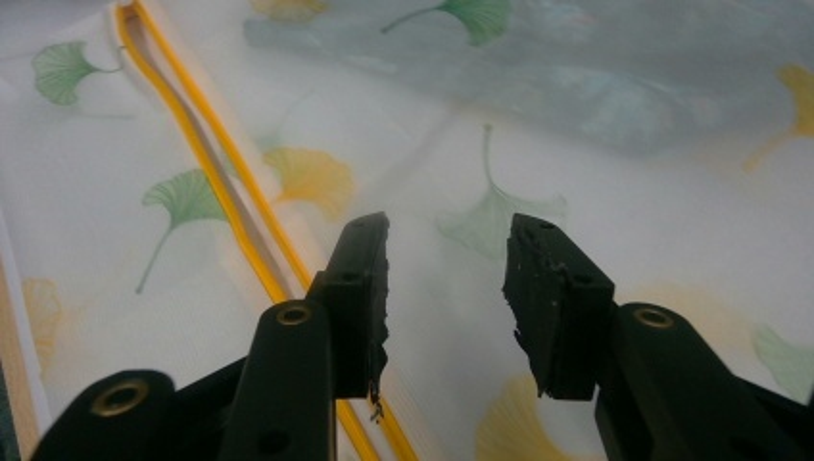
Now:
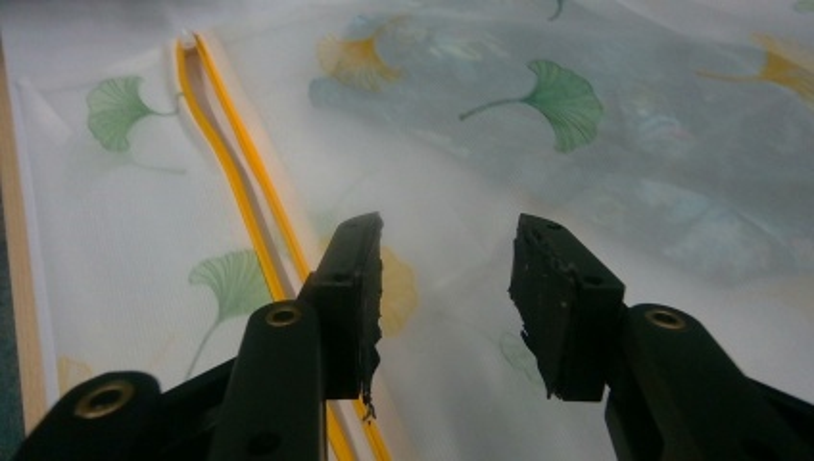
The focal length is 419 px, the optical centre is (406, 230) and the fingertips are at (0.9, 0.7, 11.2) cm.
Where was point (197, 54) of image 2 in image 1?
[137, 15]
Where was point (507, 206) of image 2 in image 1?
[437, 107]
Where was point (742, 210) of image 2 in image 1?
[643, 78]
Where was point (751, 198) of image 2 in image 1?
[651, 68]
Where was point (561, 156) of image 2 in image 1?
[476, 50]
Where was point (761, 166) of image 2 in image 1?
[657, 39]
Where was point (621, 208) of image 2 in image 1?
[537, 93]
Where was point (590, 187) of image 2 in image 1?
[508, 78]
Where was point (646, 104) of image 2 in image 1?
out of view
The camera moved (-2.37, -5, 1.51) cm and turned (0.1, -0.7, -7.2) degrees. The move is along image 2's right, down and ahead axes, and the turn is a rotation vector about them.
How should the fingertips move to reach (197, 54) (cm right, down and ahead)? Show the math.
Same point in image 1: (137, 15)
Lens distortion: small
Corrected for the turn = (137, 15) rotated by (-0.1, 0.7, 7.2) degrees = (173, -14)
Parallax in y = -14 − 54 = -68 px
Pixels from centre = -14 − 230 = -244 px
Depth = (focal length × move down − pixels from centre × move ahead) ÷ parallax = (419 × (-5) − (-244) × 1.51) ÷ (-68) = (-2095 − (-368.44)) ÷ (-68) = -1726.56 ÷ (-68) = 25.4 cm
Right of the camera ≈ -12.8 cm
Down from the camera ≈ -10.8 cm
From the fingertips = (right, down, depth) − fingertips = (-12.8, -10.8, 25.4) − (0.9, 0.7, 11.2) = (-13.7, -11.5, 14.2) cm
Would closing now pinch that exact spot? no
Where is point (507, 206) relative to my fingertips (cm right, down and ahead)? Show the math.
Same point in image 1: (437, 107)
Lens distortion: small
Corrected for the turn = (437, 107) rotated by (-0.1, 0.7, 7.2) degrees = (457, 113)
Parallax in y = 113 − 206 = -93 px
Pixels from centre = 113 − 230 = -117 px
Depth = (focal length × move down − pixels from centre × move ahead) ÷ parallax = (419 × (-5) − (-117) × 1.51) ÷ (-93) = (-2095 − (-176.67)) ÷ (-93) = -1918.33 ÷ (-93) = 20.6 cm
Right of the camera = (x − centre x) × depth ÷ focal length = (507 − 406) × 20.6 ÷ 419 = 5.0 cm
Down from the camera = (y − centre y) × depth ÷ focal length = (206 − 230) × 20.6 ÷ 419 = -1.2 cm
From the fingertips = (right, down, depth) − fingertips = (5.0, -1.2, 20.6) − (0.9, 0.7, 11.2) = (4.1, -1.9, 9.4) cm
Would closing now pinch that exact spot? no
